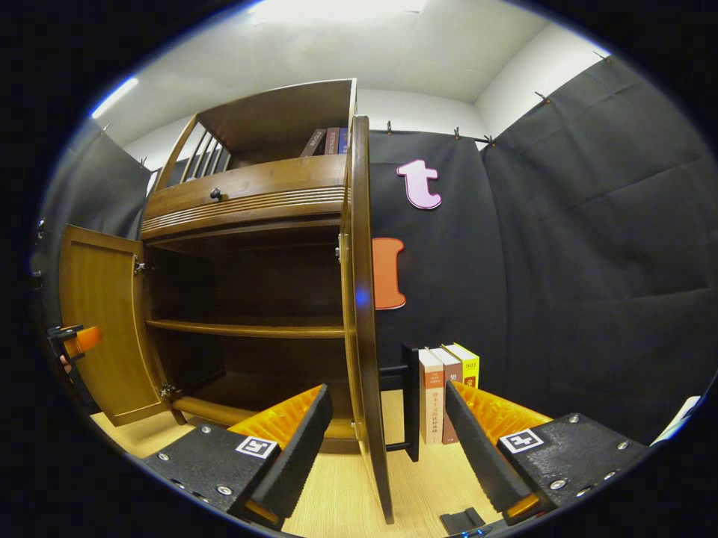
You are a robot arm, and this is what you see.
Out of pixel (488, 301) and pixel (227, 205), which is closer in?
Pixel (227, 205)
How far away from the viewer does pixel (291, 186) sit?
Approx. 17.0 inches
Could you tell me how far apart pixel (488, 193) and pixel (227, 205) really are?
Approx. 44.1 inches
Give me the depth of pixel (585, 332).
Approx. 21.1 inches
